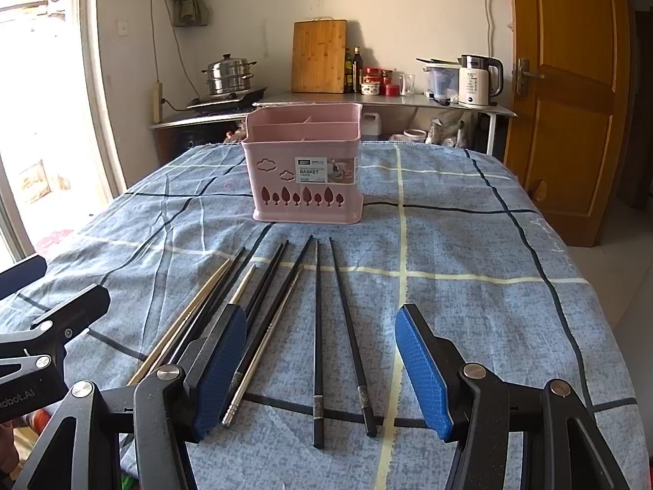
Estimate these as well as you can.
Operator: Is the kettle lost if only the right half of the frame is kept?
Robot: No
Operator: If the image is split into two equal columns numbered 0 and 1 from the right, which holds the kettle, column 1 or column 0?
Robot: Column 0
